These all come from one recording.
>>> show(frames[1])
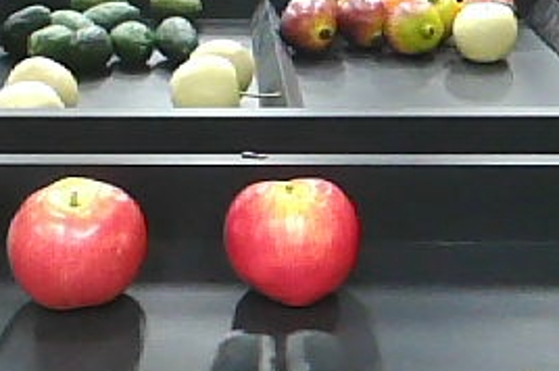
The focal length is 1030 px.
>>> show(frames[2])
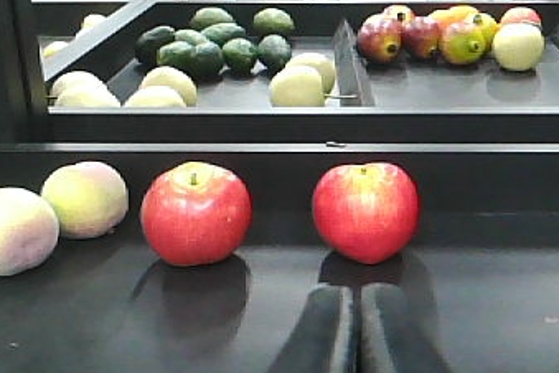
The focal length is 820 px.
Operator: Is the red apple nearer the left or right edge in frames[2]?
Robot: Right
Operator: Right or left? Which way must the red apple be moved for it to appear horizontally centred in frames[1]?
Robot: Right
